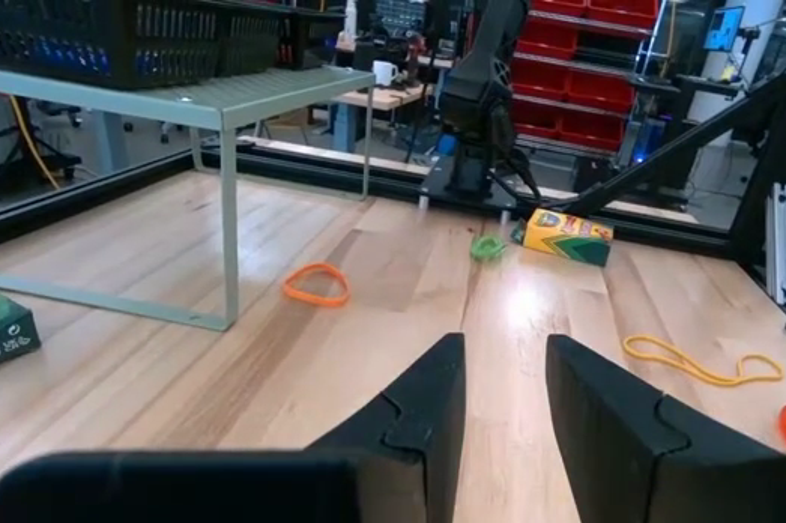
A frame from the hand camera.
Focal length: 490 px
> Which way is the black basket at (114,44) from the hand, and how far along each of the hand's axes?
20.2 centimetres left, 8.4 centimetres up, 19.3 centimetres forward
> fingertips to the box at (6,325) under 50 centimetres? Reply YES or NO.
YES
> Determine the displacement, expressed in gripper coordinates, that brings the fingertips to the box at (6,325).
27.5 centimetres left, 6.7 centimetres down, 15.4 centimetres forward
